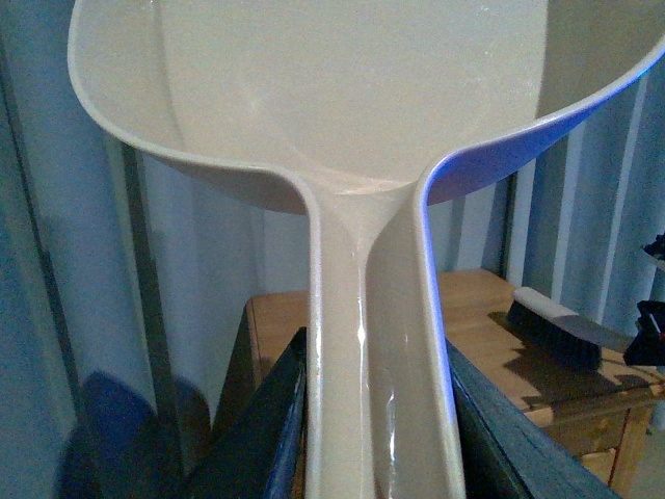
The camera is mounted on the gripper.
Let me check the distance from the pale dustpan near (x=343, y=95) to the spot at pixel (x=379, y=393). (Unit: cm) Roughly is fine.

Just about 14 cm.

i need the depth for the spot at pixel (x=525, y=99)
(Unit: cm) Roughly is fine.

Maybe 17 cm.

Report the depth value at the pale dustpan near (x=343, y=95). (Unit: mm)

Estimated at 186 mm.

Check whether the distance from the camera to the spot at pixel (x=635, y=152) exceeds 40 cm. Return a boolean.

true

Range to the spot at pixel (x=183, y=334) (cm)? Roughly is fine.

Close to 65 cm.

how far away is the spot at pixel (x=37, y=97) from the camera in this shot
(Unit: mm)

I'd estimate 517 mm.

